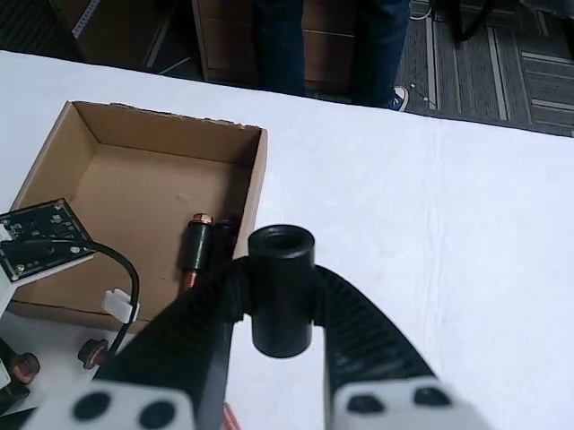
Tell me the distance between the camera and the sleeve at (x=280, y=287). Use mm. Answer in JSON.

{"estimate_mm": 124}

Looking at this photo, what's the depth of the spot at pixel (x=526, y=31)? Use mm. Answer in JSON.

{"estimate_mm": 1511}

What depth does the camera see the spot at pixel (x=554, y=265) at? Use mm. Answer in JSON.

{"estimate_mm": 319}

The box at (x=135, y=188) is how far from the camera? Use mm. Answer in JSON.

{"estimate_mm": 332}

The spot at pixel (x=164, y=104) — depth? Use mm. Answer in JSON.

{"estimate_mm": 374}

